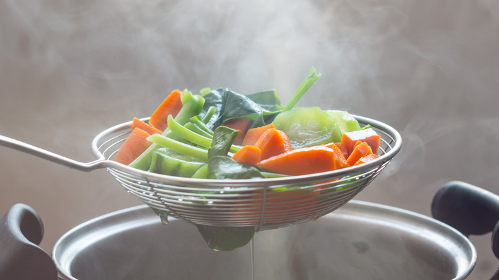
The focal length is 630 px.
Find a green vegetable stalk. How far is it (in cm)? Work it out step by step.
Location: (181, 118)
Opposite edges: (137, 168), (199, 95)
Size in the image = √((199 − 137)² + (168 − 95)²) = 96 px
Real size ≈ 6.1 cm
Distance from the camera = focal length × real size ÷ size in the image = 630 × 6.1 ÷ 96 = 40.0 cm
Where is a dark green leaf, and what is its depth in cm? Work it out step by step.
Location: (231, 169)
Opposite edges: (208, 165), (263, 176)
Size in the image = √((263 − 208)² + (176 − 165)²) = 56 px
Real size ≈ 2.9 cm
Distance from the camera = focal length × real size ÷ size in the image = 630 × 2.9 ÷ 56 = 32.6 cm
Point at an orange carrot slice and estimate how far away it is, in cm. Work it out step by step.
Location: (301, 161)
Opposite edges: (257, 165), (334, 158)
Size in the image = √((334 − 257)² + (165 − 158)²) = 77 px
Real size ≈ 4.1 cm
Distance from the camera = focal length × real size ÷ size in the image = 630 × 4.1 ÷ 77 = 33.5 cm
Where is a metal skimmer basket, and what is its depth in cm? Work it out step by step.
Location: (245, 192)
Opposite edges: (91, 167), (391, 159)
Size in the image = √((391 − 91)² + (167 − 159)²) = 300 px
Real size ≈ 15.7 cm
Distance from the camera = focal length × real size ÷ size in the image = 630 × 15.7 ÷ 300 = 33.0 cm
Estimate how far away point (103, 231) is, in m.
0.427
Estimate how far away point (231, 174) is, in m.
0.320
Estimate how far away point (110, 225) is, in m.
0.433
